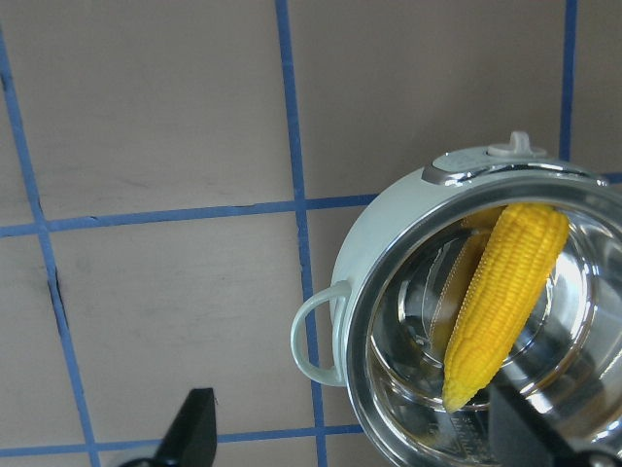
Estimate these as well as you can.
Input: What's the distance between the gripper's fingertips and the corn seen at (530, 233)?
Options: 0.489 meters | 0.103 meters | 0.225 meters | 0.047 meters
Output: 0.225 meters
Input: Along the direction of approach, how far does the pot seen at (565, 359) lie ahead of the tips?
Options: 0.049 meters | 0.217 meters | 0.103 meters | 0.457 meters
Output: 0.217 meters
Input: how far sideways is the pot from the tool tip
Options: left by 0.203 meters | right by 0.203 meters
Output: right by 0.203 meters
